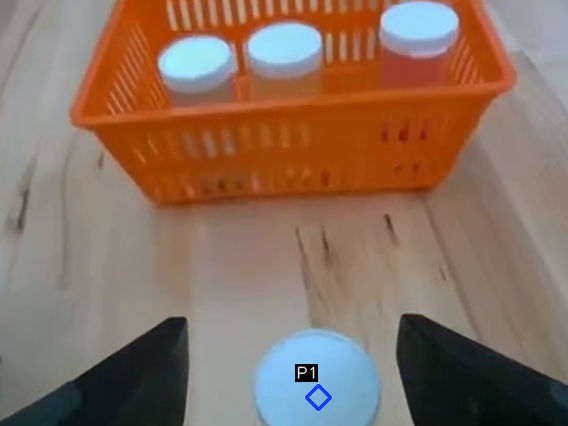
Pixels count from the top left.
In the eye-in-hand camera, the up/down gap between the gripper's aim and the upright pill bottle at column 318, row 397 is 10 mm down.
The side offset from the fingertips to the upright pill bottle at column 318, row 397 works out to 4 mm to the right.
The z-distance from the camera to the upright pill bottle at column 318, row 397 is 107 mm.
